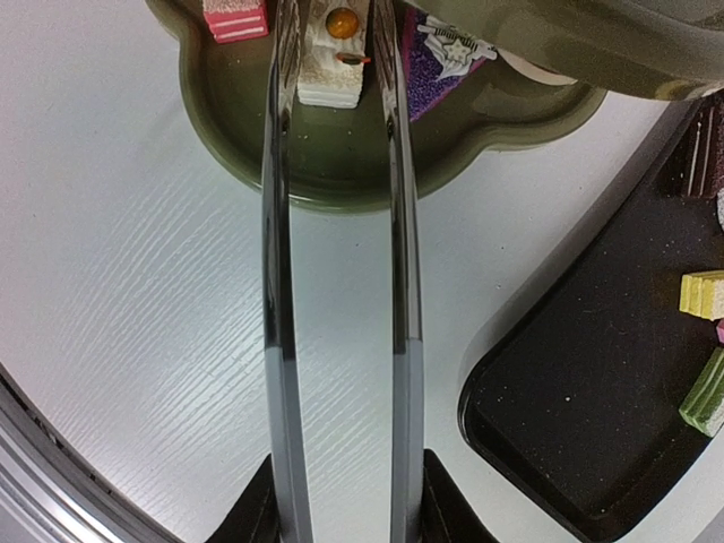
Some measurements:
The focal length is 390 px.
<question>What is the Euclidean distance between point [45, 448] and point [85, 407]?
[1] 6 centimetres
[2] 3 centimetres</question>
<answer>1</answer>
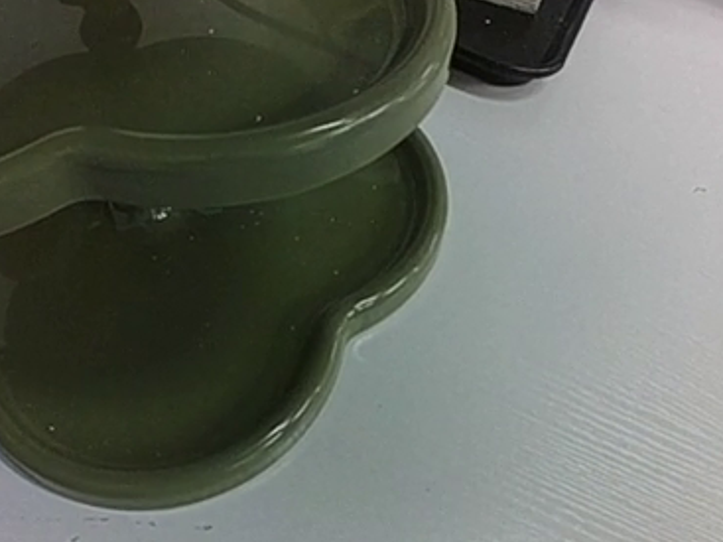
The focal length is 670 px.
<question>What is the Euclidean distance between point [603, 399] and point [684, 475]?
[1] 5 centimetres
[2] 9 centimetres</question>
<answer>1</answer>
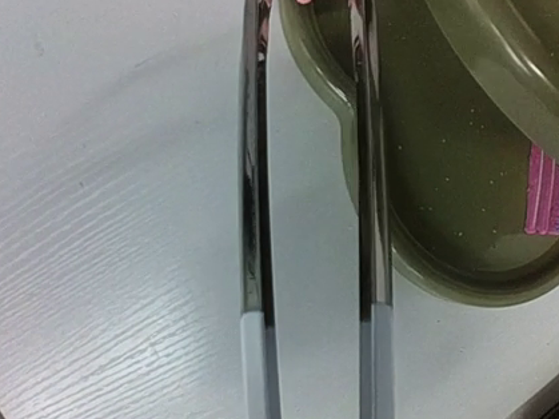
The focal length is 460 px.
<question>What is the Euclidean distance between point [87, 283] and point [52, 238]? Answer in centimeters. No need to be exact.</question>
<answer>3 centimetres</answer>
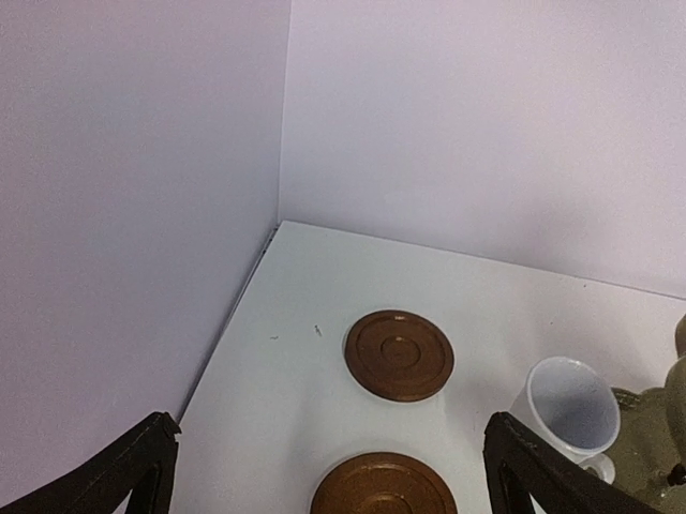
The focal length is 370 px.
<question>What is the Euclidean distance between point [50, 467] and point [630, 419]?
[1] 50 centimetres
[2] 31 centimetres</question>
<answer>1</answer>
